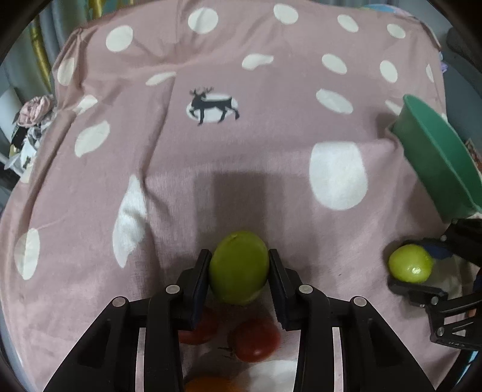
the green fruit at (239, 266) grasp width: 34 mm
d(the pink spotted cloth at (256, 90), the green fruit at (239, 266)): 254 mm
